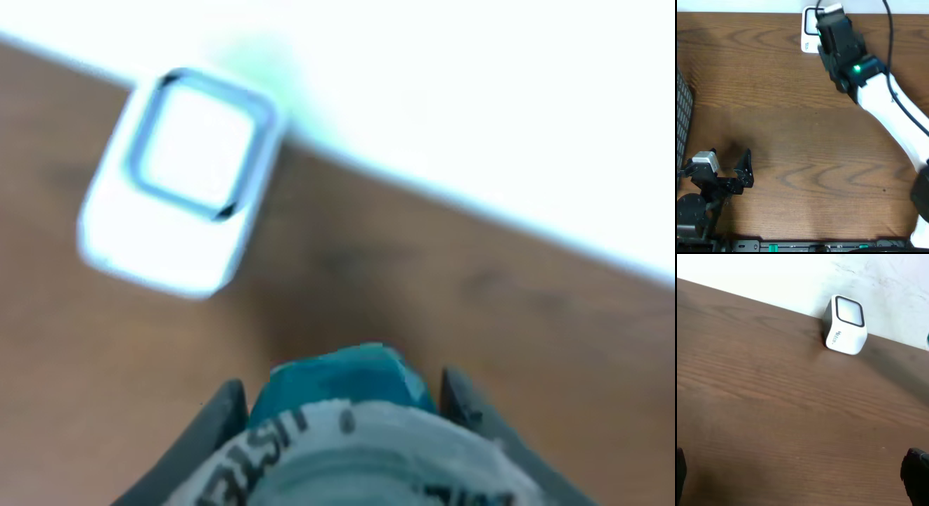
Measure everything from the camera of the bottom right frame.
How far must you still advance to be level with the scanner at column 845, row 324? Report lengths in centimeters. Estimated 41.5 centimeters.
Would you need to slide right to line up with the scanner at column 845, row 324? Yes.
